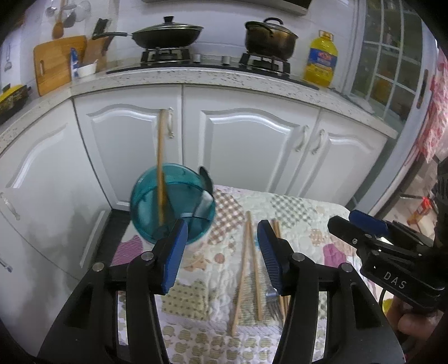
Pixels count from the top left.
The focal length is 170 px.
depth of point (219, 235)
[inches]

It's about 13 in away.

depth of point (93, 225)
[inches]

It's about 26 in away.

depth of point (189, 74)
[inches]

It's about 16 in away.

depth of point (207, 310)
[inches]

It's about 9 in away.

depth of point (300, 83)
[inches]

It's about 18 in away.

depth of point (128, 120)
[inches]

It's about 20 in away.

